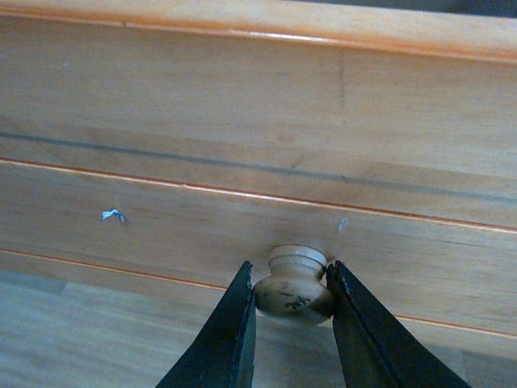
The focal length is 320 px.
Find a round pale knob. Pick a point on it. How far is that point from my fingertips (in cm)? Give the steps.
Where the fingertips would meet: pixel (284, 270), depth: about 10.0 cm
Round pale knob: pixel (292, 297), depth: about 8.5 cm
Forward = object depth - fingertip depth = 8.5 - 10.0 = -1.5 cm
Right of the fingertips: about 0.1 cm
Down from the fingertips: about 0.4 cm
Total distance = sqrt(forward^2 + right^2 + down^2) = sqrt((-1.5)^2 + 0.1^2 + 0.4^2) = 1.6 cm
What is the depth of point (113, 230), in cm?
10.4
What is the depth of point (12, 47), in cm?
6.2
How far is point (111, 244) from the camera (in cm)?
11.4
